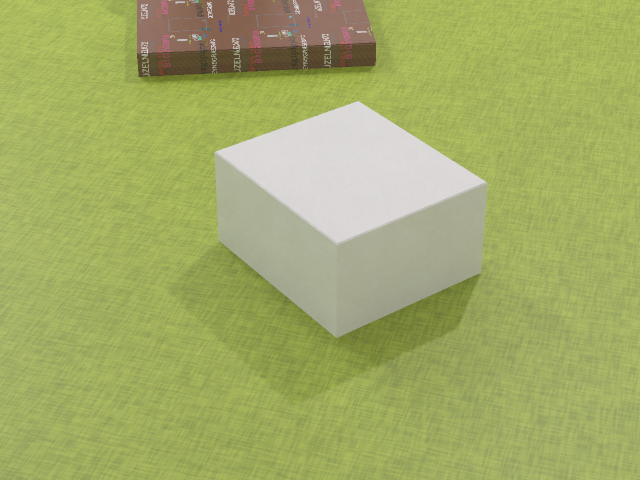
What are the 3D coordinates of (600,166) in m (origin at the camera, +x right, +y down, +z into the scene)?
(0.195, -0.051, 0.990)

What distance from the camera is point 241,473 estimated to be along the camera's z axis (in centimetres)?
73.4

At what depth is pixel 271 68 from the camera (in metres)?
1.110

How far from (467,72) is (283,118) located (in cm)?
16.0

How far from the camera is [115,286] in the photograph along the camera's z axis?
87.1 cm

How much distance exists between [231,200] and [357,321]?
11.5 centimetres

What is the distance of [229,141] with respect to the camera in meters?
1.019

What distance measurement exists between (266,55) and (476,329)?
1.172 feet

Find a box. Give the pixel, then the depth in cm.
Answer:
(350, 215), 81.5 cm

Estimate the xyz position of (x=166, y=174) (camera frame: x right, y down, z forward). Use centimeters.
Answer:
(-10.6, -4.5, 98.1)

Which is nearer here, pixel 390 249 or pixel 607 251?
pixel 390 249

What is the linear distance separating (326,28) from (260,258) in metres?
0.315

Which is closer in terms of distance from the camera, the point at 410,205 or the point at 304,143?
the point at 410,205

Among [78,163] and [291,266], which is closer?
[291,266]

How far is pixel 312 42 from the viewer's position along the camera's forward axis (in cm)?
110.8

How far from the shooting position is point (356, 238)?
798 millimetres

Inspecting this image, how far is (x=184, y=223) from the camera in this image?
0.930 meters

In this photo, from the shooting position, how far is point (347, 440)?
0.755m
